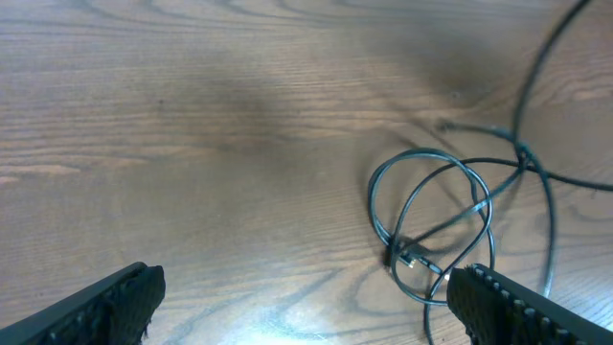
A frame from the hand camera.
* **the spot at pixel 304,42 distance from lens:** 49.8 cm
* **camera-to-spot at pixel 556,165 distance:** 53.0 cm
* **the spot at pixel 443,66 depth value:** 54.6 cm
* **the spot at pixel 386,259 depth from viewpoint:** 41.4 cm
